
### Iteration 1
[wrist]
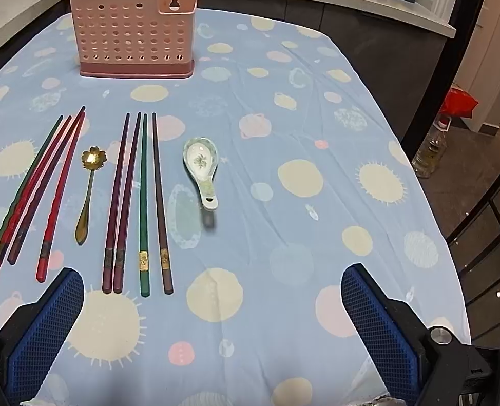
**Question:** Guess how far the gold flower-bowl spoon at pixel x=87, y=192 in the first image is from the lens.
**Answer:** approx. 11.4 in

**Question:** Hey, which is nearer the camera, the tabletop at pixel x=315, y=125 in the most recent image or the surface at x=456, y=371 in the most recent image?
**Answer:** the surface at x=456, y=371 in the most recent image


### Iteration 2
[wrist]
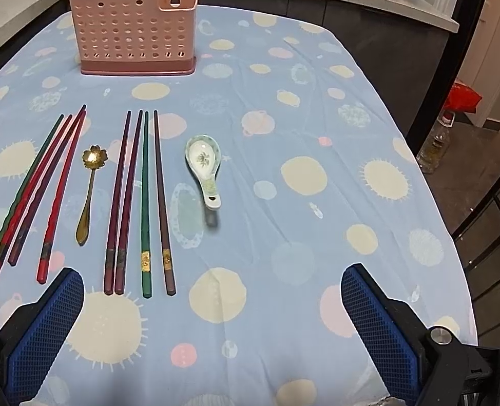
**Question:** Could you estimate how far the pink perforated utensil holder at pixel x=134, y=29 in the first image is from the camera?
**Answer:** approx. 14.7 in

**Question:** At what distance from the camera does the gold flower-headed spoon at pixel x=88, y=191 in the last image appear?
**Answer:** approx. 11.3 in

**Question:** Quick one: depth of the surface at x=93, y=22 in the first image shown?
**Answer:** approx. 14.1 in

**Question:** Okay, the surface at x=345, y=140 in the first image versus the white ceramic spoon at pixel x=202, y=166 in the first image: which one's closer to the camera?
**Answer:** the white ceramic spoon at pixel x=202, y=166 in the first image

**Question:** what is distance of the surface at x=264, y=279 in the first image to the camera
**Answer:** approx. 10.3 in

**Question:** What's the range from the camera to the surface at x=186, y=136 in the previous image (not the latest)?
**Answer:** approx. 14.2 in

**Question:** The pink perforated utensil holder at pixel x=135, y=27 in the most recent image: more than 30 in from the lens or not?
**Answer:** no

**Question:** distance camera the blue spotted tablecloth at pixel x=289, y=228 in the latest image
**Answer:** approx. 11.6 in

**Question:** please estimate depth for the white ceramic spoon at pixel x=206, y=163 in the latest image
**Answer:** approx. 12.8 in

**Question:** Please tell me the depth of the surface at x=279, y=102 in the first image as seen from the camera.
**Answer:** approx. 17.0 in

